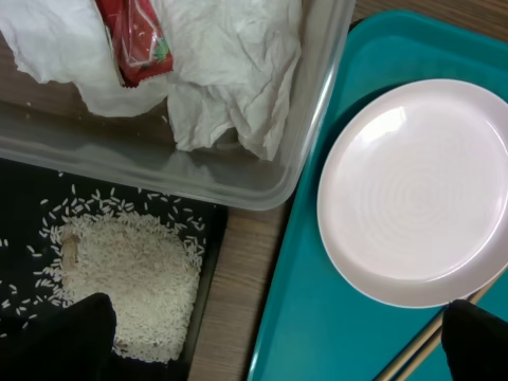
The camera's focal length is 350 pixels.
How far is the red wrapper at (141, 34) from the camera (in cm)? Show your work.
Actual size ≈ 3.3 cm
Edges: (111, 44), (160, 28)
Size in the image = sqrt((160 - 111)^2 + (44 - 28)^2) = 52 px
Distance from the camera = focal length * actual size / size in the image = 350 * 3.3 / 52 = 22.2 cm
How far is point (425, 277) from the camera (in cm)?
30.9
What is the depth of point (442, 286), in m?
0.31
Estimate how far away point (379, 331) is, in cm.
31.7
